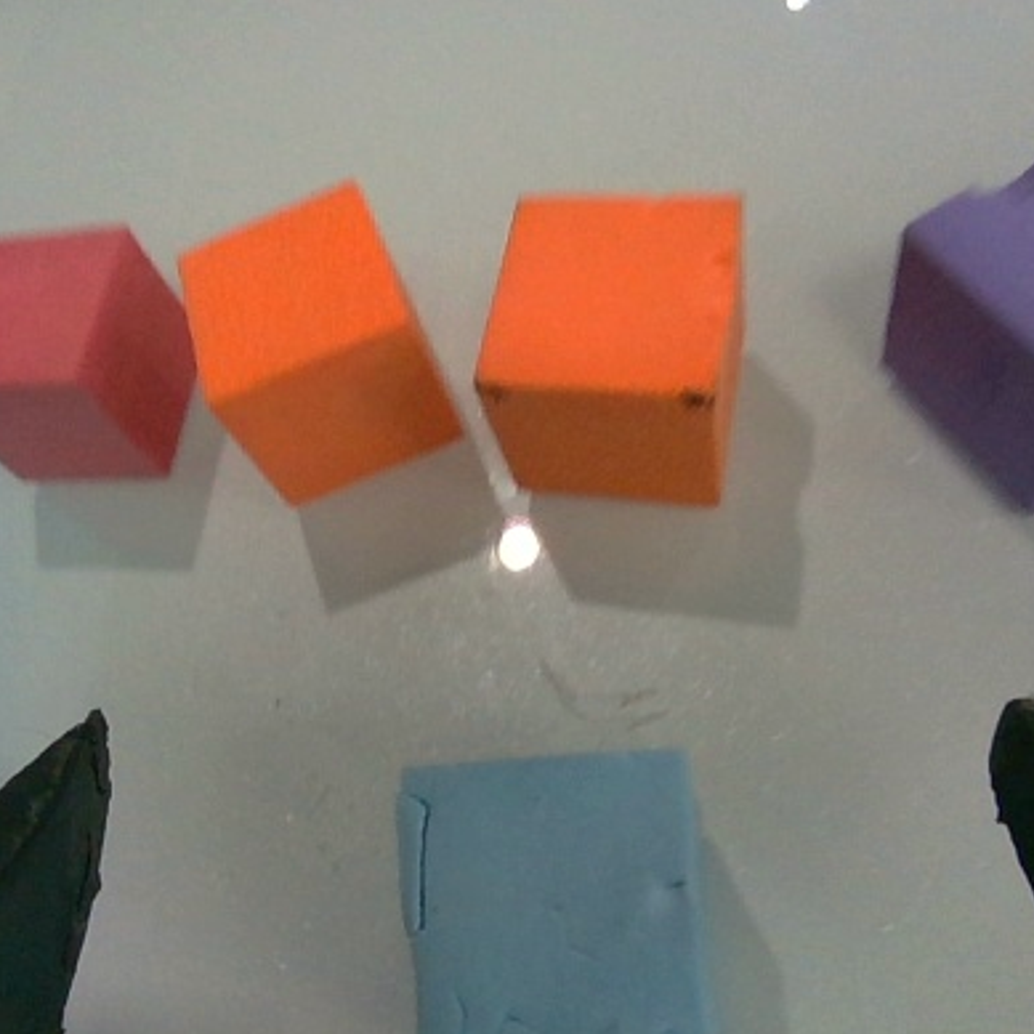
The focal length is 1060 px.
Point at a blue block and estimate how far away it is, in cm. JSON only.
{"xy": [551, 870], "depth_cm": 20.5}
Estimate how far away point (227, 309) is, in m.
0.30
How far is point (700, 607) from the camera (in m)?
0.29
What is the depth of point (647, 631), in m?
0.29
